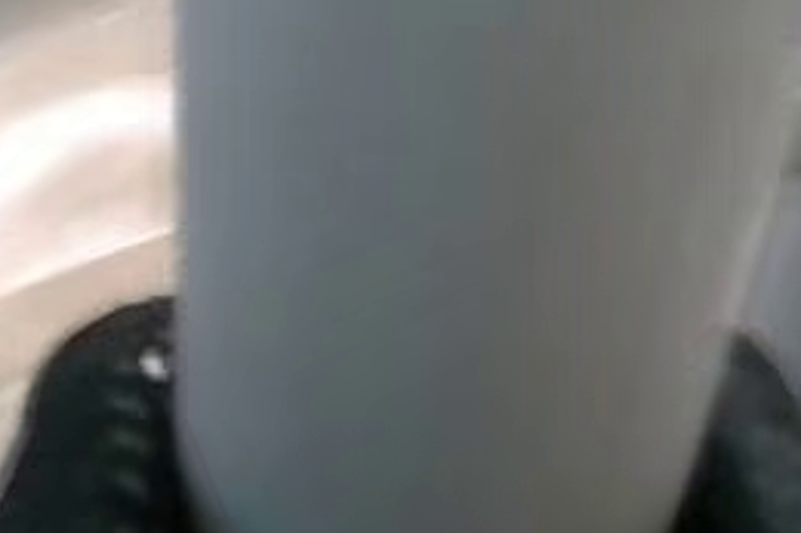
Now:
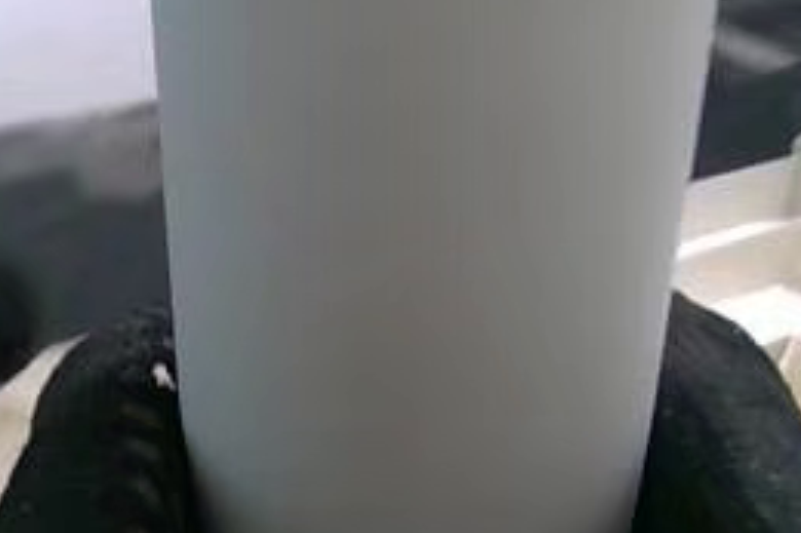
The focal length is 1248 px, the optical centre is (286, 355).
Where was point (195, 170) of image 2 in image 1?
moved
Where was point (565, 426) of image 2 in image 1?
moved
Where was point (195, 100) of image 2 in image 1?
moved
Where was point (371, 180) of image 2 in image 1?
moved
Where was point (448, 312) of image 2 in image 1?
moved
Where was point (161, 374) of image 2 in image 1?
on the gripper
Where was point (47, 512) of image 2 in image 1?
on the gripper
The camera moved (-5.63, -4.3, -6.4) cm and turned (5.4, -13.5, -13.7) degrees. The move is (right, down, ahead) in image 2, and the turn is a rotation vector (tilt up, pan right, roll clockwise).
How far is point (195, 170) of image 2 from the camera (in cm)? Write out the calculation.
In image 1: it moved, so can't triangulate
Estimated depth ≈ 7.0 cm
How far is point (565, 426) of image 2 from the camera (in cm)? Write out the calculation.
In image 1: it moved, so can't triangulate
Estimated depth ≈ 7.0 cm
